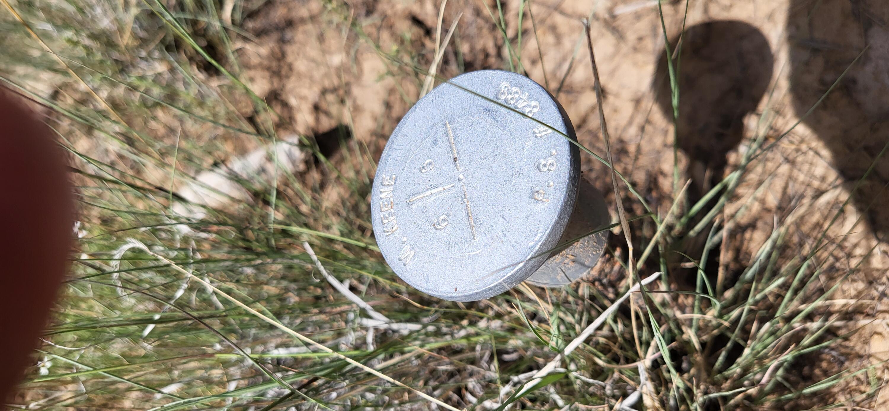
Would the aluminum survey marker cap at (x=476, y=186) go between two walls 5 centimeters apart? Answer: No
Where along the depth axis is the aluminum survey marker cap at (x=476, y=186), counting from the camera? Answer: Approximately 5.9 inches
